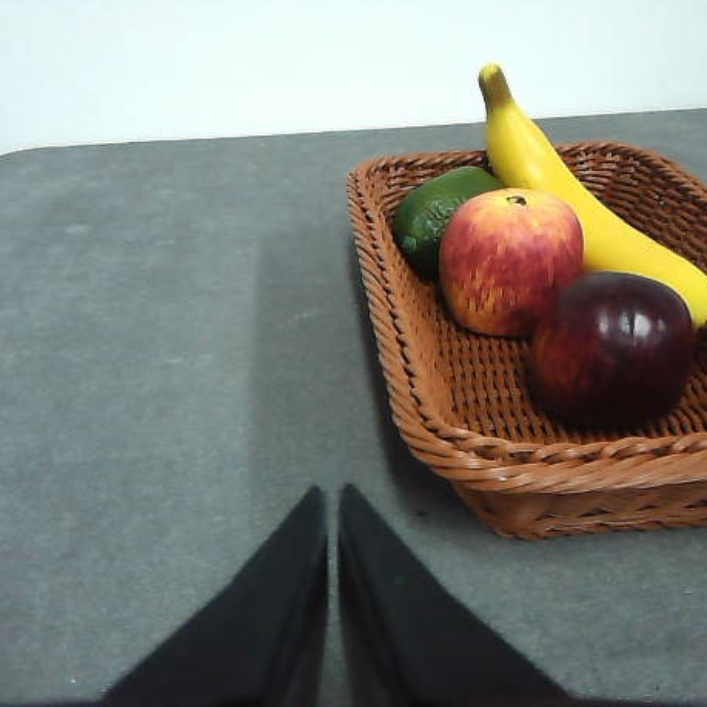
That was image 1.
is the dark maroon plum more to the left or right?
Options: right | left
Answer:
right
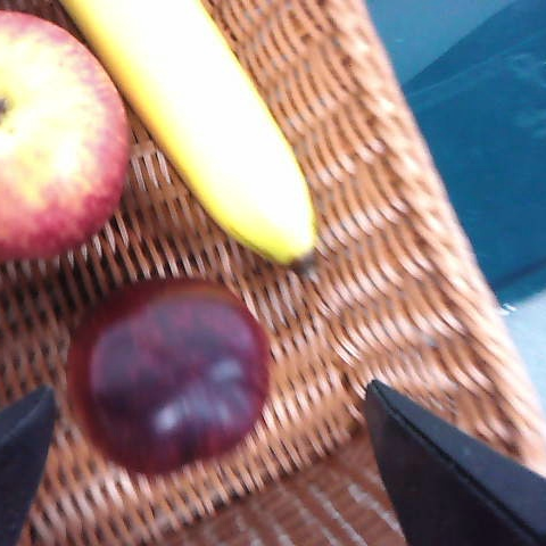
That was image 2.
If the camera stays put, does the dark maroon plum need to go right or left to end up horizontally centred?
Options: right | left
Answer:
right
